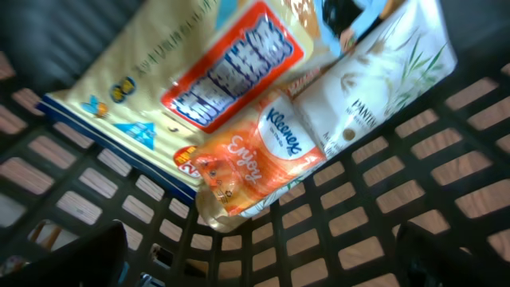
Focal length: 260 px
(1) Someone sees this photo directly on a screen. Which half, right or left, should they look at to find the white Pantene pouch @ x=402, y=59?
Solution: right
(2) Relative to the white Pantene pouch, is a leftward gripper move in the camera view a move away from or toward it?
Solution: away from
